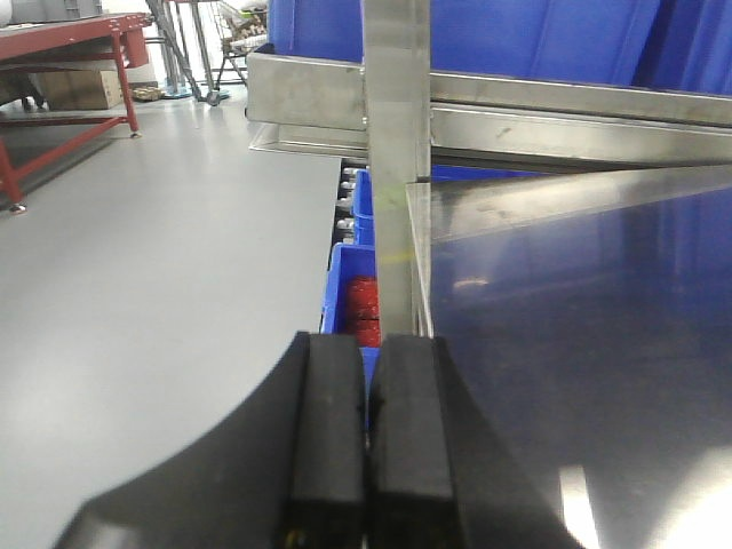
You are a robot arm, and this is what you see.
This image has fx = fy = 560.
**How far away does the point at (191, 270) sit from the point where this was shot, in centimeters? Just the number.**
184.9

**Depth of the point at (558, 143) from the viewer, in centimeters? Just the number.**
61.1

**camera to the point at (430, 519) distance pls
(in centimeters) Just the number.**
7.2

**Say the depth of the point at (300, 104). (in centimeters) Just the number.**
62.6

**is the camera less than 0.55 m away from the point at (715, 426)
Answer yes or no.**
Yes.

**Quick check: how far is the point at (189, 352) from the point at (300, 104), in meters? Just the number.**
0.984

